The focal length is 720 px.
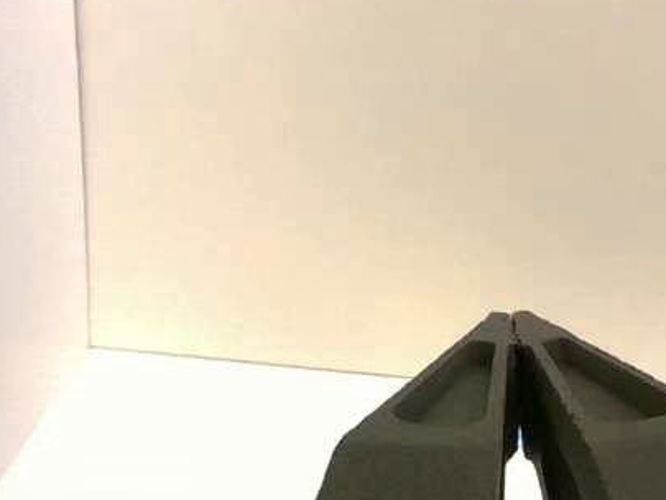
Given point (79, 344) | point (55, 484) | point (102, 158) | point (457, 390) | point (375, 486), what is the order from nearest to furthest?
point (375, 486) → point (457, 390) → point (55, 484) → point (102, 158) → point (79, 344)

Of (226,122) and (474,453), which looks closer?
(474,453)

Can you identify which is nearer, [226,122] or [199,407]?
[226,122]

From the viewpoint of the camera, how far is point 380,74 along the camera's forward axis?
2.071ft

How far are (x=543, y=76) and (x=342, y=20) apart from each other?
18.4 centimetres

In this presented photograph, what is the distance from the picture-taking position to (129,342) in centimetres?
79.4

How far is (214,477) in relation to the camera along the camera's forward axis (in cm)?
65.0

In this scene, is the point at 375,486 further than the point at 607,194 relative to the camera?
No

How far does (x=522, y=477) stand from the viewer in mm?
653

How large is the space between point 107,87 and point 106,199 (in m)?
0.110

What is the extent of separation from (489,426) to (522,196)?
24.11 inches

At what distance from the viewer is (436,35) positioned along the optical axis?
0.609m

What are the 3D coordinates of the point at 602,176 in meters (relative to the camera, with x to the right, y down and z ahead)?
(0.261, -0.071, 0.655)

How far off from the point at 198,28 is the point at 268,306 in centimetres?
28.3

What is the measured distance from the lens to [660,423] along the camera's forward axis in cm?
8.3

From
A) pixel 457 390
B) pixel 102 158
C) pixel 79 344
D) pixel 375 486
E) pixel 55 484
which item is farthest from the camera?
pixel 79 344

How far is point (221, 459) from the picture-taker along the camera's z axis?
26.28 inches

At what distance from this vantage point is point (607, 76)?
60.9 centimetres

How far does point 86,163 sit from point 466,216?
355 millimetres

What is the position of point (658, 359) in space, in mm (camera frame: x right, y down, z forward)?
(362, 124, 750)

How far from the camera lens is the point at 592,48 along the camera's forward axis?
59.9 cm

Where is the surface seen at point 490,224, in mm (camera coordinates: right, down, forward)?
(157, -25, 691)

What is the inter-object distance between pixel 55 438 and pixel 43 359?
7.0 cm
